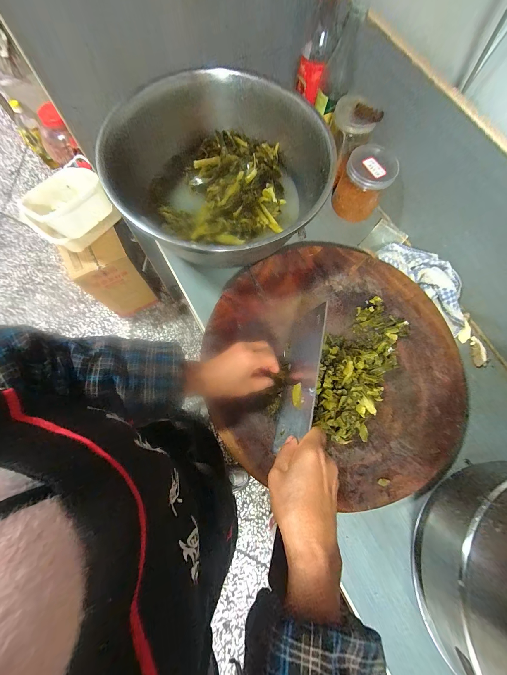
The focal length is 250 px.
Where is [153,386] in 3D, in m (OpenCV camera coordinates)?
(-0.117, 0.057, 0.298)

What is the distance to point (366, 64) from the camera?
0.419m

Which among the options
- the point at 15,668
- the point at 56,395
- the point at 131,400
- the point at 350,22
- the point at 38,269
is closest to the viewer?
the point at 15,668

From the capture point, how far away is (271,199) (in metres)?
0.472

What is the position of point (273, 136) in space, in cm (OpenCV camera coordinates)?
(4.2, -43.1, 54.3)

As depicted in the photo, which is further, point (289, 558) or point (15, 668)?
point (289, 558)

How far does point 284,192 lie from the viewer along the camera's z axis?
524mm

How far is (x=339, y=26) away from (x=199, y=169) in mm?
319

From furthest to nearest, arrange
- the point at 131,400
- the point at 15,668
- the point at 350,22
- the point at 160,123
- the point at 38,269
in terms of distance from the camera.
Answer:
the point at 38,269, the point at 160,123, the point at 350,22, the point at 131,400, the point at 15,668

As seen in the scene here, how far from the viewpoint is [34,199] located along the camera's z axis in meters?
0.796

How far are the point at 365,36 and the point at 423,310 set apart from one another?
444mm

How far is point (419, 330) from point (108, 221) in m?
0.944

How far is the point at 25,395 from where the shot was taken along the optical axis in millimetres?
226

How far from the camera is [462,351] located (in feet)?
1.551

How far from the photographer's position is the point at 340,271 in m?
0.466

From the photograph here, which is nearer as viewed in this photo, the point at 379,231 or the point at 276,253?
the point at 276,253

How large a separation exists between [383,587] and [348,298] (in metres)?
0.449

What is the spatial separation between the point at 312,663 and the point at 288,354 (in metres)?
0.316

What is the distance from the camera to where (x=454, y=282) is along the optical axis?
47.1 centimetres

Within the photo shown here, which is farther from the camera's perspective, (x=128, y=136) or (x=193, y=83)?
(x=128, y=136)

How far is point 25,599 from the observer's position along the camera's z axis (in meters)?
0.091

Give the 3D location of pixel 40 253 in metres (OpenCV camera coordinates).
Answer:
(-0.966, -0.380, 1.149)

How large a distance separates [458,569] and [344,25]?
2.639 feet
